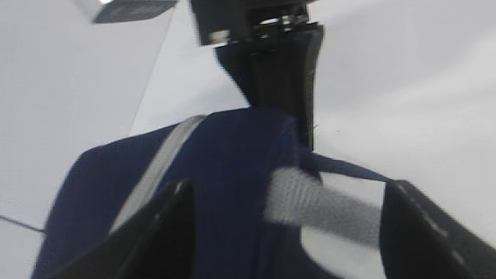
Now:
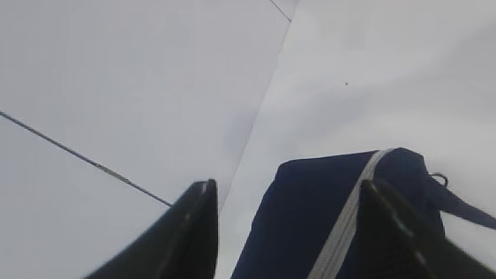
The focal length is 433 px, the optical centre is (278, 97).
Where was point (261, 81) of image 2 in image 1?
[151, 61]
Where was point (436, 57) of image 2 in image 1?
[332, 18]
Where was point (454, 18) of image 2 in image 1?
out of view
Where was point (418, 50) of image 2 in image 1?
[314, 12]
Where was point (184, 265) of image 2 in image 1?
on the gripper
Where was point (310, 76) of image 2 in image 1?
[204, 50]
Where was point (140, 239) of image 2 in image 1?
on the gripper
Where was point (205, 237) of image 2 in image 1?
on the gripper
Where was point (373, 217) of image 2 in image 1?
on the gripper
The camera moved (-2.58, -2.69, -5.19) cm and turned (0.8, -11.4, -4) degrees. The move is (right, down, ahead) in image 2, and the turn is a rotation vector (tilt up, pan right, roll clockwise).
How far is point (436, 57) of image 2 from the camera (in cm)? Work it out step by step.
In image 1: (332, 18)
Lens distortion: small
With the camera's turn undone = (332, 18) rotated by (-0.8, 11.4, 4) degrees = (428, 28)
Shift in y = 28 - 57 = -29 px
Pixels from centre = 28 - 97 = -69 px
Depth = (focal length * move down - pixels from centre * move ahead) / shift = (433 * (-2.69) - (-69) * (-5.19)) / (-29) = (-1164.77 - 358.11) / (-29) = -1522.88 / (-29) = 52.5 cm
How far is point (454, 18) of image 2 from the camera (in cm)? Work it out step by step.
In image 1: out of view, so can't triangulate
Depth by eye ~ 54.0 cm
